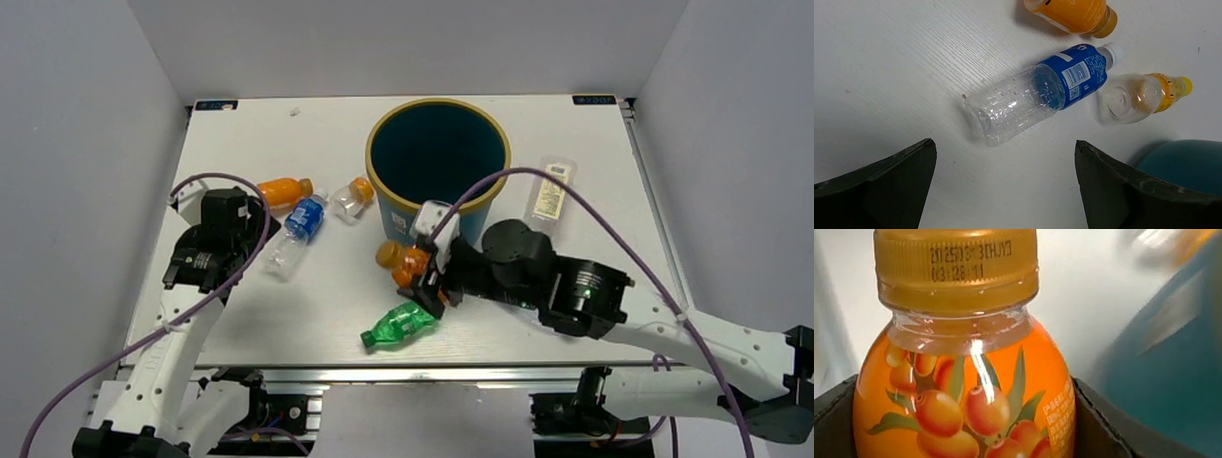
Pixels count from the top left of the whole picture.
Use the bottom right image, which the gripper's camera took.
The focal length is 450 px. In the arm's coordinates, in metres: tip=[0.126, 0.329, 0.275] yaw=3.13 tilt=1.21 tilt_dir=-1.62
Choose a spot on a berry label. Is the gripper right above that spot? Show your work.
Berry label: pixel (964, 447)
Where the gripper would land: (967, 387)
Error right in the image ≈ -0.002 m
Error up in the image ≈ -0.022 m
Image right, in the arm's axes = (cos(yaw), sin(yaw)) = (cos(3.13), sin(3.13)) = (-1.000, 0.012)
Image up, in the arm's axes = (-sin(yaw), cos(yaw)) = (-0.012, -1.000)
Move = error right × image right + error up × image up = -0.002 × (-1.000, 0.012) + (-0.022) × (-0.012, -1.000) = (0.002, 0.022) m
Target = tip + move = (0.126, 0.329) + (0.002, 0.022) = (0.128, 0.351) m
Distance to move = √(0.002² + 0.022²) = 0.022 m
Lined up (within 0.02 m)? 0.022 ≥ 0.02, so no
